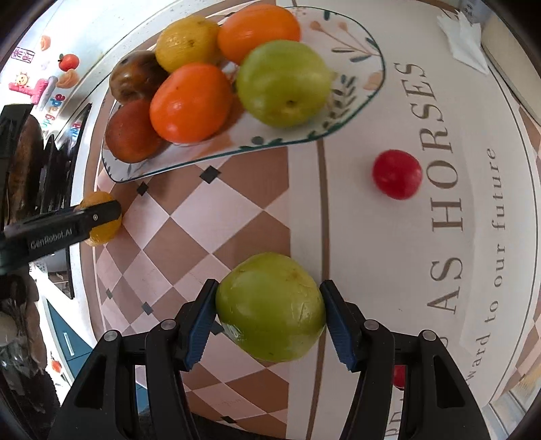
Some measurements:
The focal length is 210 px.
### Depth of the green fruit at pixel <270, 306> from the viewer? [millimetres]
84 mm

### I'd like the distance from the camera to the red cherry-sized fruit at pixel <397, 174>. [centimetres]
9.5 cm

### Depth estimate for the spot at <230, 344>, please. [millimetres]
147 mm

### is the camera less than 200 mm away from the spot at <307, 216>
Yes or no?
Yes

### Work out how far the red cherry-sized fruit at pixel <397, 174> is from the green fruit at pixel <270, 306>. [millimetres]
93 mm

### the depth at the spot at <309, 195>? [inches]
5.2 in

